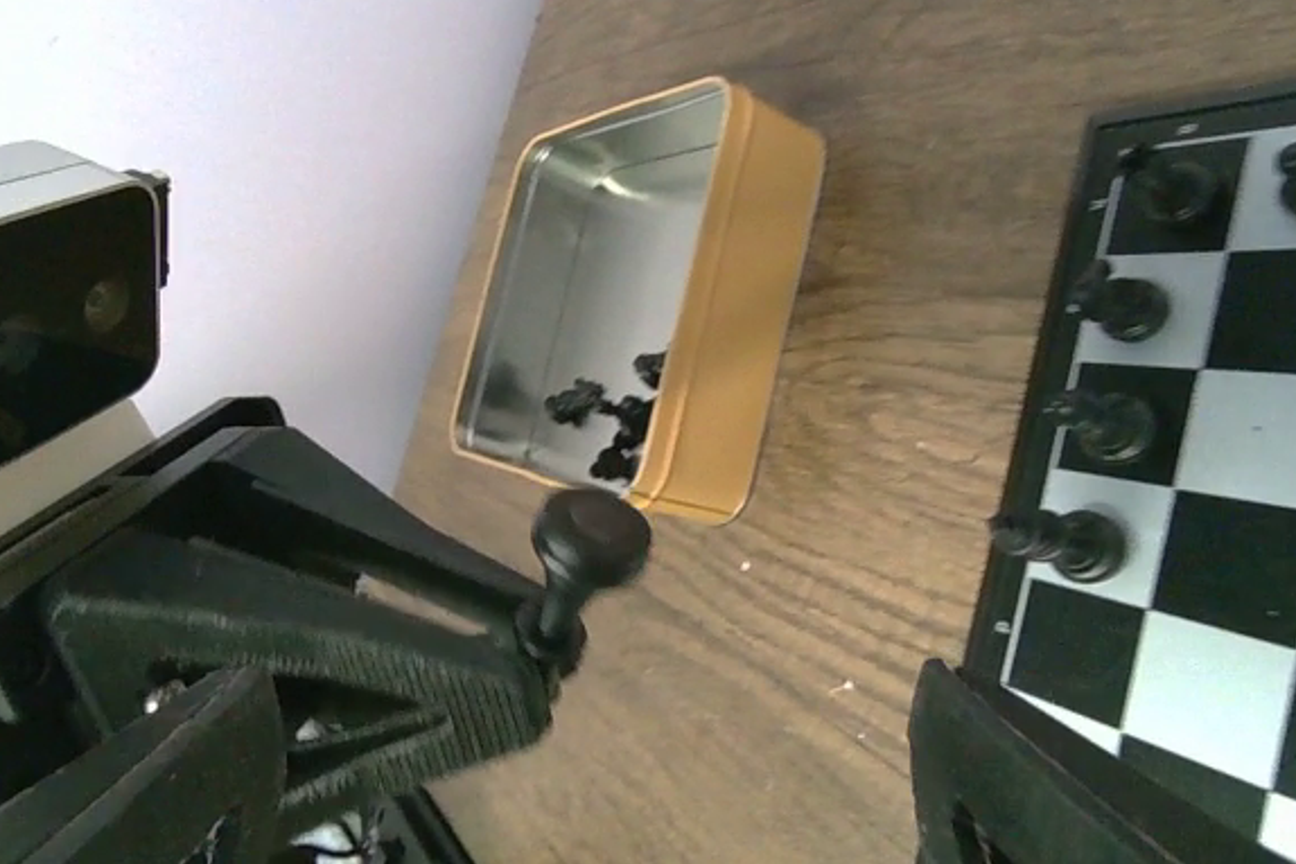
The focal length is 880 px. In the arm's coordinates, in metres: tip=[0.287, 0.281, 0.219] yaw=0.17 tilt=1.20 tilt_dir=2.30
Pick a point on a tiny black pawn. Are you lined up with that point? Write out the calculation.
Tiny black pawn: pixel (1130, 307)
Spot straight below the gripper: (1279, 785)
Offset right in the picture: about 0.007 m, ignoring height (the point only appears left of the landing spot because of the viewpoint)
Offset up in the picture: about 0.114 m
Picture right, in the arm's axes = (cos(yaw), sin(yaw)) = (cos(0.17), sin(0.17)) = (0.986, 0.169)
Picture up, in the arm's axes = (-sin(yaw), cos(yaw)) = (-0.169, 0.986)
Move = offset right * picture right + offset up * picture up = 0.007 * (0.986, 0.169) + 0.114 * (-0.169, 0.986) = (-0.012, 0.114) m
New position = tip + move = (0.287, 0.281) + (-0.012, 0.114) = (0.275, 0.395) m
Distance to move = sqrt((-0.012)^2 + 0.114^2) = 0.115 m
Lined up (within 0.02 m)? 0.115 >= 0.02, so no
